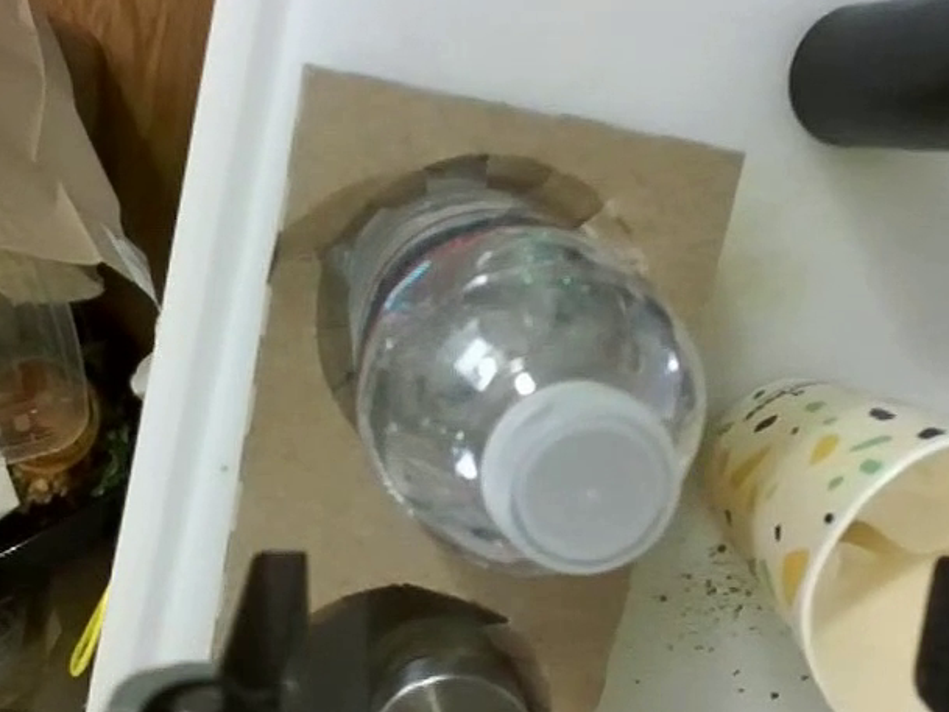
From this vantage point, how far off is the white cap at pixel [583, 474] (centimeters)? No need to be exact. Approximately 17 centimeters.
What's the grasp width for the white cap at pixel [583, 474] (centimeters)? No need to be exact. Around 3 centimeters, I'd say.
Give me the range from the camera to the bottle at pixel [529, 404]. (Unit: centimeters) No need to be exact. It's about 17 centimeters away.
